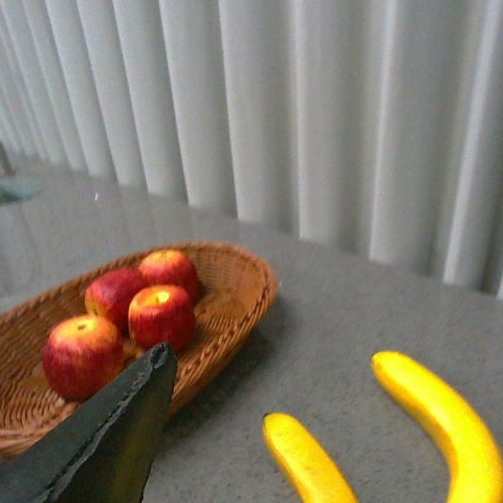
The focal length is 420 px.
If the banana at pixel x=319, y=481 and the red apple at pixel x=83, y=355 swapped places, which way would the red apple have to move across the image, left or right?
Right
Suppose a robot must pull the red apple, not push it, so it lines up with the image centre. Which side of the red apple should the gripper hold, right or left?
Right
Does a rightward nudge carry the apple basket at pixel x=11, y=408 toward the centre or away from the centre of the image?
Toward the centre
